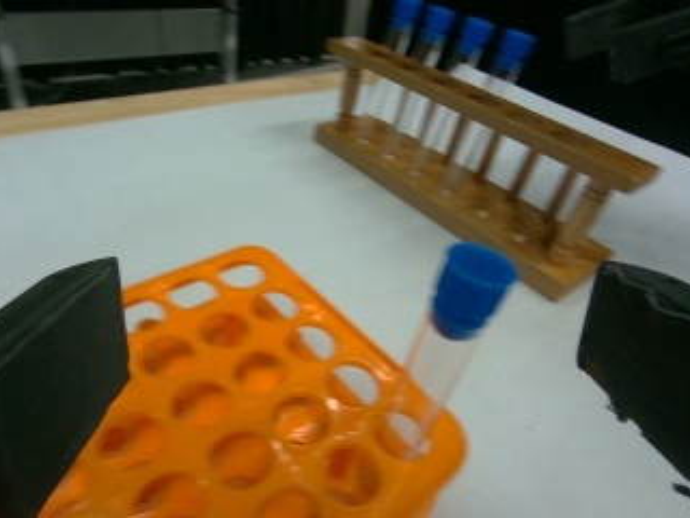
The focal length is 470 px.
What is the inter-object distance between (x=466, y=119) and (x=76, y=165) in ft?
0.949

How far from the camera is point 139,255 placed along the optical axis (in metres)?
0.261

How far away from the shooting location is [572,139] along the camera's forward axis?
282mm

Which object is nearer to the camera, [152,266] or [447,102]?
[152,266]

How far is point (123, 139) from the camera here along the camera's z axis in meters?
0.364

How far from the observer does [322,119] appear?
45.7 centimetres

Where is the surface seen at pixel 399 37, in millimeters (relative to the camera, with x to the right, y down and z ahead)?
(39, -161, 344)

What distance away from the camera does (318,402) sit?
0.152 m

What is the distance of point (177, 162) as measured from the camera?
13.76 inches

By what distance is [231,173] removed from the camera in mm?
349

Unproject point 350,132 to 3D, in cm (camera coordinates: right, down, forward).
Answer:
(0.4, -10.9, 40.6)

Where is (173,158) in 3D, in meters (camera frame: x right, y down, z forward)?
(-0.133, -0.078, 0.352)

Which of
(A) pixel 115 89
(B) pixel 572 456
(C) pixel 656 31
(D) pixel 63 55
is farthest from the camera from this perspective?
(A) pixel 115 89

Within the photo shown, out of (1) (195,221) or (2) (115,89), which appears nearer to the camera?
(1) (195,221)

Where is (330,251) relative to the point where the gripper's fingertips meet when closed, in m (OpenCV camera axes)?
(-0.010, -0.012, 0.182)

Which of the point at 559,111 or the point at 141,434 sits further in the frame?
the point at 559,111

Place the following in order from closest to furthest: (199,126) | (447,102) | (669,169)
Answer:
(447,102)
(199,126)
(669,169)

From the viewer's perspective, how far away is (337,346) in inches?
6.72

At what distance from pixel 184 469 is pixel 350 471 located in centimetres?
4.8

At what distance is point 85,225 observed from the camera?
0.899ft

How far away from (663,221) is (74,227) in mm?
444

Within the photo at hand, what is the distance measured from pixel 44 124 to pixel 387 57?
1.015ft

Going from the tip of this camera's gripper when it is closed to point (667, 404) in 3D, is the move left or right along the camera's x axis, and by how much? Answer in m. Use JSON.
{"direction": "right", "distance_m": 0.047}

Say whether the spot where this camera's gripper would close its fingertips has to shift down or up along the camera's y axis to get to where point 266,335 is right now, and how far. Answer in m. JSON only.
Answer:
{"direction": "down", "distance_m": 0.020}

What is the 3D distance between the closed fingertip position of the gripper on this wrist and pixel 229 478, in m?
0.064

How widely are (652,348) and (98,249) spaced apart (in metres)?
0.265

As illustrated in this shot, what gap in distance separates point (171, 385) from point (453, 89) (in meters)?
0.259
